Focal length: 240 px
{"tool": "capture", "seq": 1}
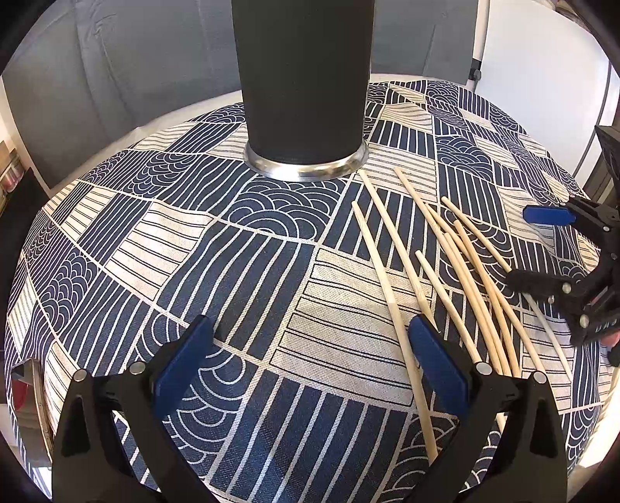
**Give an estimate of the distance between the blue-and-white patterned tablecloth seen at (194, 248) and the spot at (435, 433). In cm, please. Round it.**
approximately 18cm

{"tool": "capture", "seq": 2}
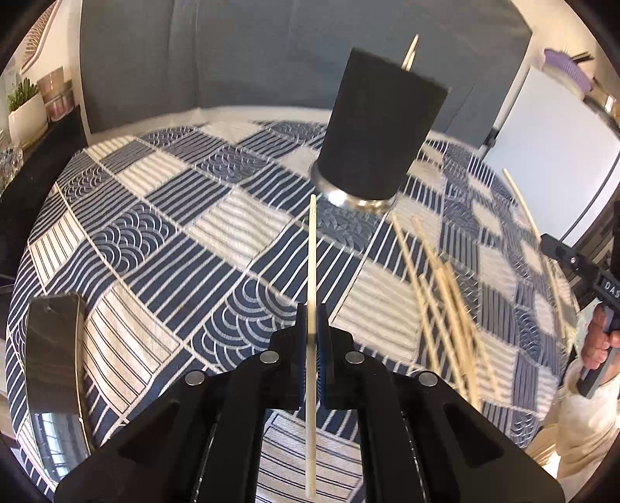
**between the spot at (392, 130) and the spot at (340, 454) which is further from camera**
the spot at (392, 130)

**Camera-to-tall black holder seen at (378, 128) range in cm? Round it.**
approximately 19cm

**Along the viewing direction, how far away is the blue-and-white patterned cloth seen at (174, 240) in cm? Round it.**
approximately 18cm

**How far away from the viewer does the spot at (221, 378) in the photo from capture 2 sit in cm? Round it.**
approximately 7cm

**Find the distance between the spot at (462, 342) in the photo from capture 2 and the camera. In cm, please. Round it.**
approximately 18cm

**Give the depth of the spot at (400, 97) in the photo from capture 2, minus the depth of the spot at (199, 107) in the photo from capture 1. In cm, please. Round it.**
-16cm

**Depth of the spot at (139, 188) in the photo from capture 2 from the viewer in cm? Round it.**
approximately 21cm

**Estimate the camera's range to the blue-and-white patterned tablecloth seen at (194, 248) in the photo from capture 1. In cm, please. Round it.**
approximately 14cm

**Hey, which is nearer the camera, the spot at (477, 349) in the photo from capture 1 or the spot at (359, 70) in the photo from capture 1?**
the spot at (477, 349) in the photo from capture 1

